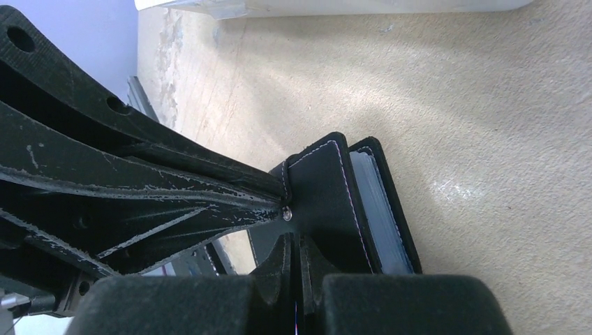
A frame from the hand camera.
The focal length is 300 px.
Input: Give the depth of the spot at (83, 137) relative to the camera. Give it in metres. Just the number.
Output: 0.107
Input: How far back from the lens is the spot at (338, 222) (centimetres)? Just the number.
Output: 13.0
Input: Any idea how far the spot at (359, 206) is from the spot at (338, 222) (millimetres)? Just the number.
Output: 13
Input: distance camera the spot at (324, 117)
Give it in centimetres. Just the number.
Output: 16.8
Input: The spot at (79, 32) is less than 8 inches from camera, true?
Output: no
